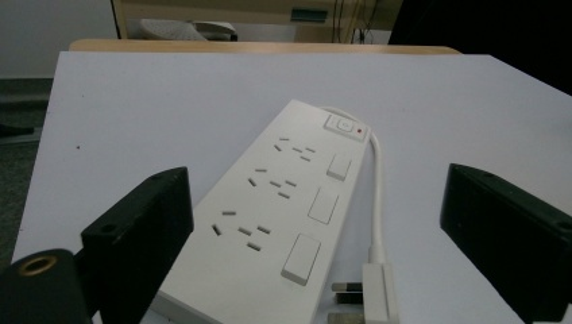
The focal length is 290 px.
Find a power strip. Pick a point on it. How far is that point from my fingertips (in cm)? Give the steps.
Where the fingertips would meet: pixel (311, 181), depth ≈ 11.4 cm
Power strip: pixel (247, 277), depth ≈ 14.8 cm
Ahead = object depth − fingertip depth = 14.8 − 11.4 = 3.4 cm
Right of the fingertips ≈ -2.9 cm
Down from the fingertips ≈ 5.1 cm
Straight-line distance = √(ahead² + right² + down²) = √(3.4² + (-2.9)² + 5.1²) = 6.8 cm
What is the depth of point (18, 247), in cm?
16.4
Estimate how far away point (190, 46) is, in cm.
45.6
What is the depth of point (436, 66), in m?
0.535
